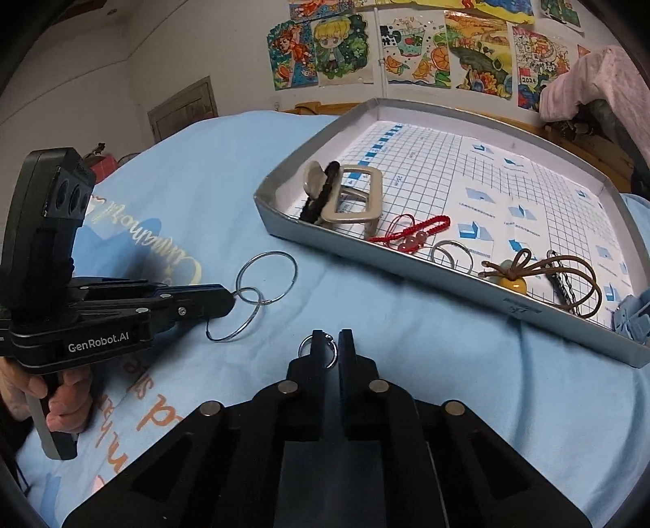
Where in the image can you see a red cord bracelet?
[414,232]

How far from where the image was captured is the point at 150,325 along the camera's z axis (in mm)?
98

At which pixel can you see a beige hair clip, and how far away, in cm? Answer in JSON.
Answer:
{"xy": [349, 199], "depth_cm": 18.4}

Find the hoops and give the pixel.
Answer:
[260,288]

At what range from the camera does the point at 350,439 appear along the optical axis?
0.220 feet

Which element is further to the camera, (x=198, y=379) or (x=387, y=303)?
(x=387, y=303)

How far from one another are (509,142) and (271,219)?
0.298 m

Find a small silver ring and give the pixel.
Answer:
(331, 358)

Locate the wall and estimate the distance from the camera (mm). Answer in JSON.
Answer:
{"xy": [421, 93], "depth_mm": 749}

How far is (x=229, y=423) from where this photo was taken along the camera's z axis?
0.206ft

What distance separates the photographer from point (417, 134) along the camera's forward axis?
254mm

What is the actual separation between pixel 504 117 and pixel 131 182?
1144 mm

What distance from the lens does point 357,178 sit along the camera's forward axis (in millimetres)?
207

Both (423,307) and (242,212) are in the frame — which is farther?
(242,212)

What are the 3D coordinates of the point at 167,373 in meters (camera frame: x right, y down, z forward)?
(-0.092, 0.057, 0.115)

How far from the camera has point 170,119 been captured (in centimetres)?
136.8

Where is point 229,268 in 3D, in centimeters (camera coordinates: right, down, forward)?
(-7.0, -0.5, 17.2)

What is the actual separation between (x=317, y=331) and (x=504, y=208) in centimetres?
17.9

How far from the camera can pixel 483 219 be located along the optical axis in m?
0.163

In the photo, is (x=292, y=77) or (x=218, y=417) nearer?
(x=218, y=417)

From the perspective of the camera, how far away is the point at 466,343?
0.368 feet

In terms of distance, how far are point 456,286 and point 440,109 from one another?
263 millimetres

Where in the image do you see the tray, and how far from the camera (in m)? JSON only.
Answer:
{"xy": [284, 219], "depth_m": 0.158}
